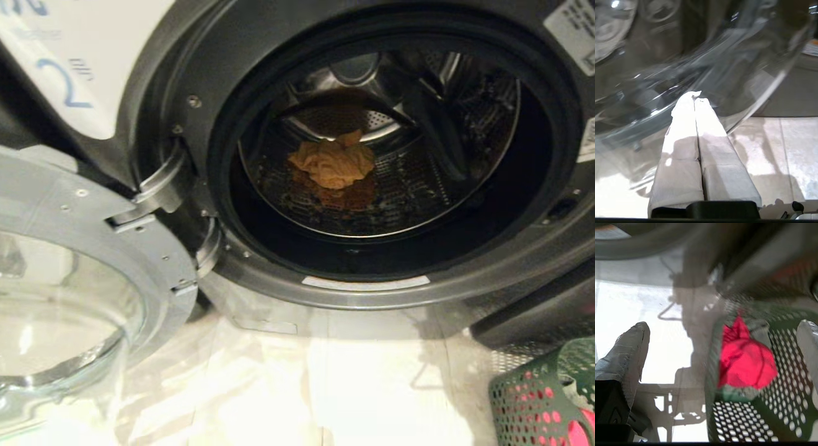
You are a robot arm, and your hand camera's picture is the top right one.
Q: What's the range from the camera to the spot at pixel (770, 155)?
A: about 0.742 metres
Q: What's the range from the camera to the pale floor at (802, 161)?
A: about 0.740 metres
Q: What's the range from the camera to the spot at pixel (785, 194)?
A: about 0.683 metres
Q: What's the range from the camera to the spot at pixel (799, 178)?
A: about 0.710 metres
